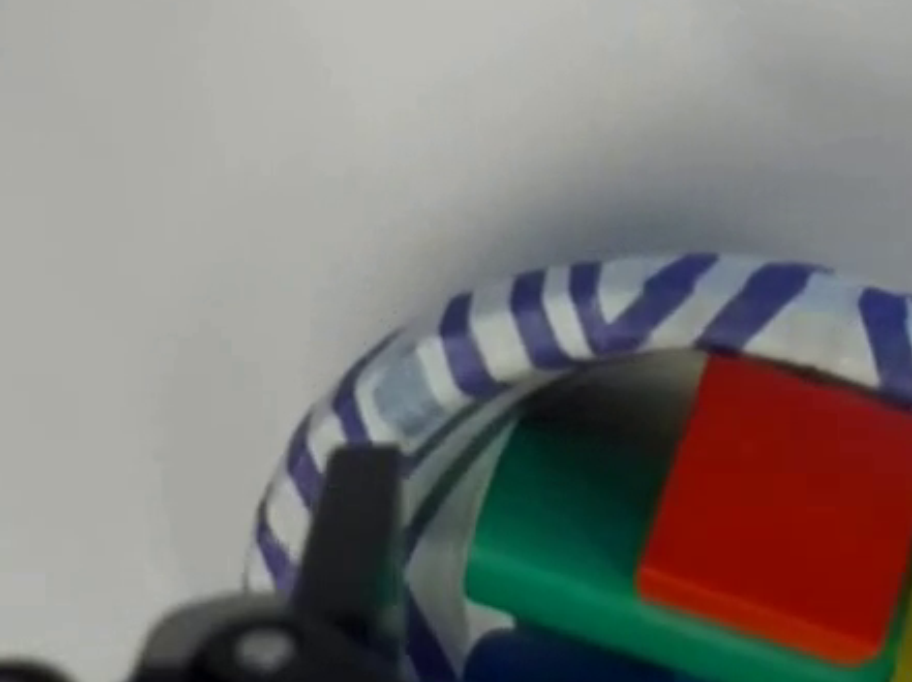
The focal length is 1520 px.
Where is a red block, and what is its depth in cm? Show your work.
Position in the image: (788, 513)
Endpoints: (671, 470), (911, 548)
Span in the image = √((911 - 671)² + (548 - 470)²) = 252 px
Physical span ≈ 3.1 cm
Distance from the camera = focal length × physical span / span in the image = 1520 × 3.1 / 252 = 18.7 cm
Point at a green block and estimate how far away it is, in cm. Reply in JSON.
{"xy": [567, 507], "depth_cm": 21.7}
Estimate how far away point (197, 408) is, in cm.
26.4
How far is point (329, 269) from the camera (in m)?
0.244
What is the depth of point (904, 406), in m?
0.186
